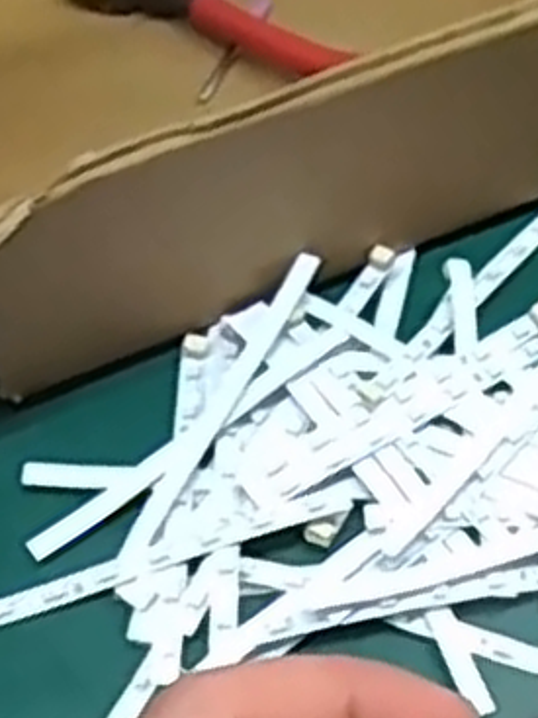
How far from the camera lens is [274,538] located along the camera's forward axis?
0.290m

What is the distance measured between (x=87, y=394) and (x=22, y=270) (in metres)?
0.034

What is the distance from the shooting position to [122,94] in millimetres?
379

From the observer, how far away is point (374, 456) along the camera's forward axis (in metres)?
0.298

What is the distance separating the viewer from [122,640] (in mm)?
280

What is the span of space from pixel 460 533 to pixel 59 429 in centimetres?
9.8

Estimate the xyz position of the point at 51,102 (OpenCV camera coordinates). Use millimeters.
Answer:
(-61, -72, 374)

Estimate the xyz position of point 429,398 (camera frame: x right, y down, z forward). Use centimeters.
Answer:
(3.8, 0.9, 30.6)

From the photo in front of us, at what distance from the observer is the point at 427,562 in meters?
0.283

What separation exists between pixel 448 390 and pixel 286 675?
0.355 feet

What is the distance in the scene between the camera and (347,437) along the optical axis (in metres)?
0.297

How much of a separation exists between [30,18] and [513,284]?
165 mm

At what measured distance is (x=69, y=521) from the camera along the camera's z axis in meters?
0.295

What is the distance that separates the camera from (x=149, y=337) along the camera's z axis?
1.041 feet

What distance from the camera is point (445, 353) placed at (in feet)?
1.028

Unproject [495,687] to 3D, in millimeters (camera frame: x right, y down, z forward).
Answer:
(48, 70, 269)

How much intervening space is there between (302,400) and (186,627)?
0.200ft
